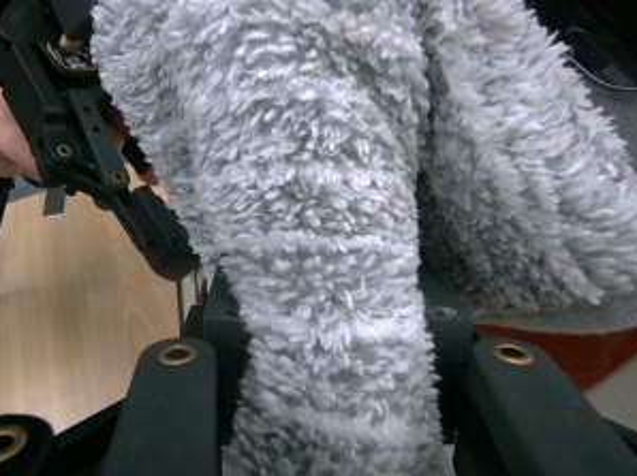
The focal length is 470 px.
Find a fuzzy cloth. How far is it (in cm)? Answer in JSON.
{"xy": [278, 92], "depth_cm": 6.9}
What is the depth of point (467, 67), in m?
0.074
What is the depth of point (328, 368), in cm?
7.1
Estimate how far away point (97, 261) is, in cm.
43.6
